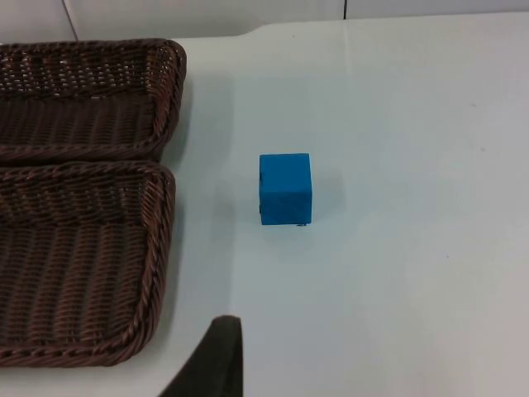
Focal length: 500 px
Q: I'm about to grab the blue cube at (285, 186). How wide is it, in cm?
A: Roughly 5 cm.
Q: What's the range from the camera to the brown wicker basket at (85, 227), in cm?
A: The camera is 49 cm from the brown wicker basket at (85, 227).
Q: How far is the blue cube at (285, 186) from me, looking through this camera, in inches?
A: It's roughly 18 in from the lens.
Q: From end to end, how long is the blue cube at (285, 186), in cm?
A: About 7 cm, I think.
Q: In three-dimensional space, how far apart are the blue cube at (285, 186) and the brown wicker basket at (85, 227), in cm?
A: About 20 cm, straight-line.
